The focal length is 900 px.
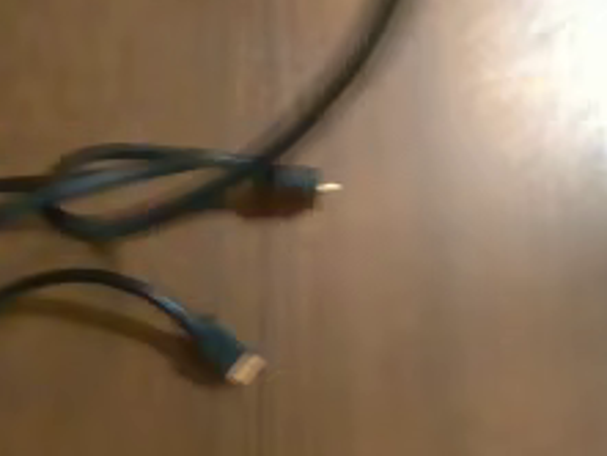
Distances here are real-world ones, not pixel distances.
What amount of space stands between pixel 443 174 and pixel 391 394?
3.75 inches

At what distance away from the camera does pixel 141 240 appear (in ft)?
1.174

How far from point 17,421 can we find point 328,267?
0.432 ft

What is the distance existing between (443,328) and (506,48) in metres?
0.131

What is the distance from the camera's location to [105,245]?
356mm

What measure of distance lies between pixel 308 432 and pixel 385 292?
6.3 cm

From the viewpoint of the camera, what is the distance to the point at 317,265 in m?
0.358

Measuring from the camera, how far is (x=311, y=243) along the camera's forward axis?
0.361 m

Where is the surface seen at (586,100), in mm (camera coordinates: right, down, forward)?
(124, -55, 388)

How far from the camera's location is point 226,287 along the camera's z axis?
353mm

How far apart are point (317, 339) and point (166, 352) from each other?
59mm

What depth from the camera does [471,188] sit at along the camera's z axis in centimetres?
37.2

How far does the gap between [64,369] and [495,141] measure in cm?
19.9

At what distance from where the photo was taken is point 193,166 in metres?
0.369

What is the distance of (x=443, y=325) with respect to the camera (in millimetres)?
352

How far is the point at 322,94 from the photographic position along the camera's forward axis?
0.383 meters

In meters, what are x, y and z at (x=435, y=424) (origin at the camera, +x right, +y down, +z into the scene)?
(0.051, 0.076, 0.339)

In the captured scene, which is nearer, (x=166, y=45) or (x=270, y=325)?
(x=270, y=325)

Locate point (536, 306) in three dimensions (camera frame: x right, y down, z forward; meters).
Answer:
(0.094, 0.032, 0.357)

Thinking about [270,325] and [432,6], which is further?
[432,6]
